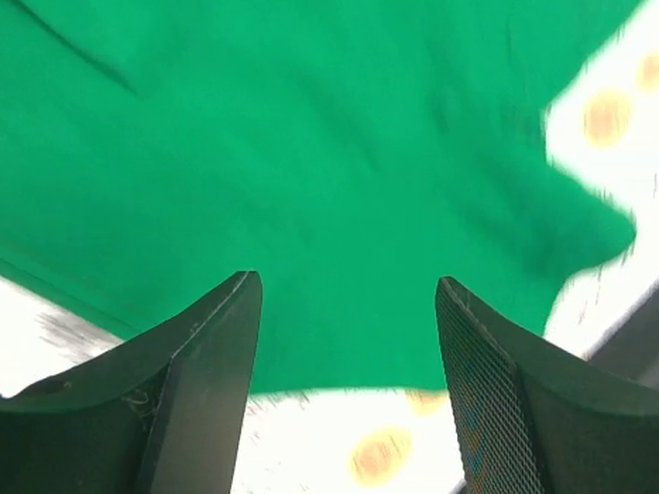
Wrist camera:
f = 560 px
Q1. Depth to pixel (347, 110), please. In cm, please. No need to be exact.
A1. 23 centimeters from the camera.

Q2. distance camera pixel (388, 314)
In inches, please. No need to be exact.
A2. Roughly 10 inches from the viewpoint.

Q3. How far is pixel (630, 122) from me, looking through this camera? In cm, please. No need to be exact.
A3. About 29 centimeters.

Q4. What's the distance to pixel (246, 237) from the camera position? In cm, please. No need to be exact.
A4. 23 centimeters.

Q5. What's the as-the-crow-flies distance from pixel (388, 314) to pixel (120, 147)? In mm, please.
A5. Estimated: 140 millimeters.

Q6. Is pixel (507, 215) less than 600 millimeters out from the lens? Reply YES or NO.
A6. YES

